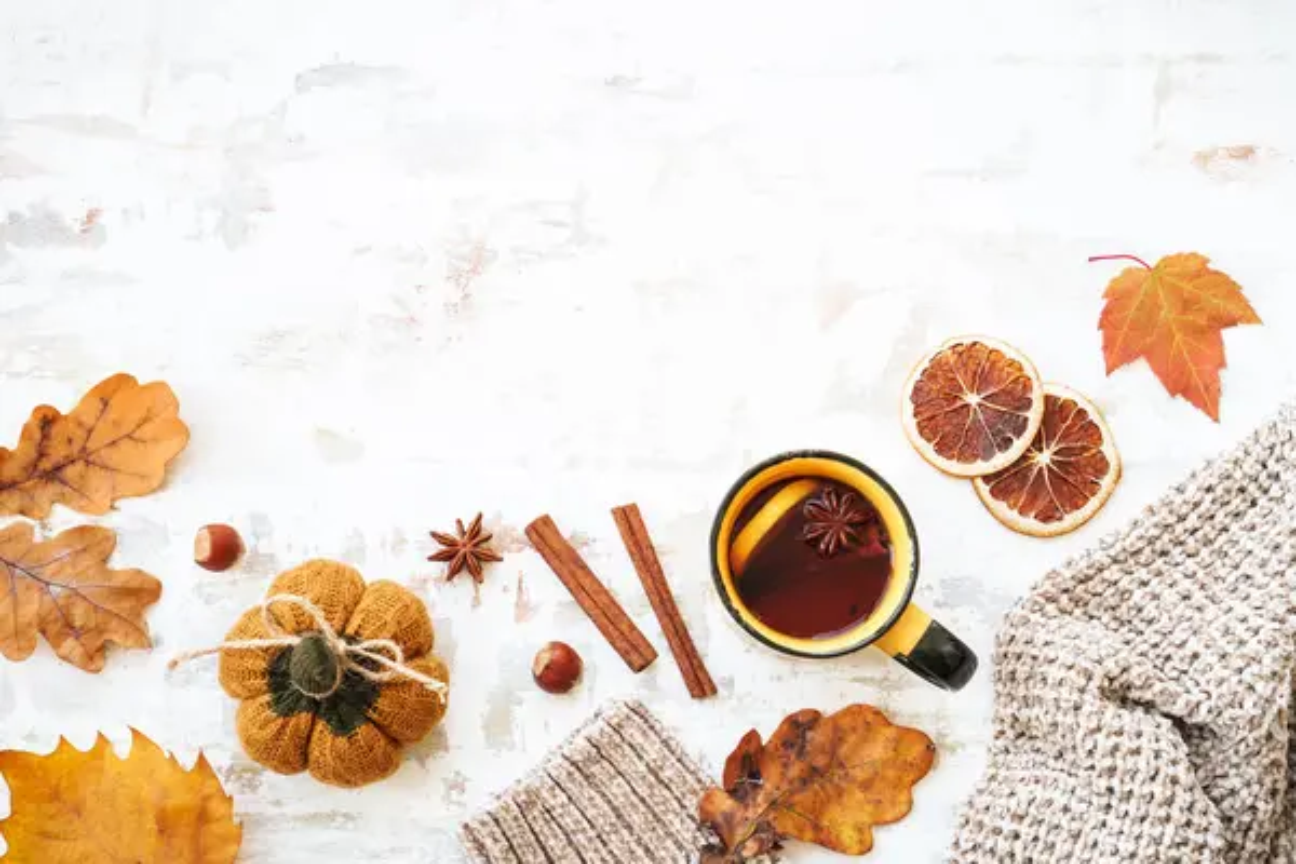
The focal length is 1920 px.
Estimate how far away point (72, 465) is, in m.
0.78
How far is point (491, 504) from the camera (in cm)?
78.0
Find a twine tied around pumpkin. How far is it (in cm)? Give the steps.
Position in the image: (322, 653)
Edge pixels: (173, 657), (443, 683)
Size in pixels = sqrt((443 - 173)^2 + (683 - 657)^2) = 271 px
Physical size: about 10.1 cm
Depth = focal length * physical size / size in pixels = 1920 * 10.1 / 271 = 71.6 cm
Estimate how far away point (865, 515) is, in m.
0.74
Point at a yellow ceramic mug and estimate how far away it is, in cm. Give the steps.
Position in the image: (897, 592)
Edge pixels: (737, 482), (968, 679)
Size in pixels = sqrt((968 - 737)^2 + (679 - 482)^2) = 304 px
Physical size: about 11.5 cm
Depth = focal length * physical size / size in pixels = 1920 * 11.5 / 304 = 72.6 cm
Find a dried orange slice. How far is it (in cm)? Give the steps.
Position in the image: (1057, 469)
Edge pixels: (1014, 530), (1098, 411)
Size in pixels = sqrt((1098 - 1014)^2 + (530 - 411)^2) = 146 px
Physical size: about 5.8 cm
Depth = focal length * physical size / size in pixels = 1920 * 5.8 / 146 = 76.3 cm
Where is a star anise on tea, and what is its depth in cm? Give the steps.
Position in the image: (837, 521)
Edge pixels: (806, 519), (875, 523)
Size in pixels = sqrt((875 - 806)^2 + (523 - 519)^2) = 69 px
Physical size: about 2.7 cm
Depth = focal length * physical size / size in pixels = 1920 * 2.7 / 69 = 75.1 cm
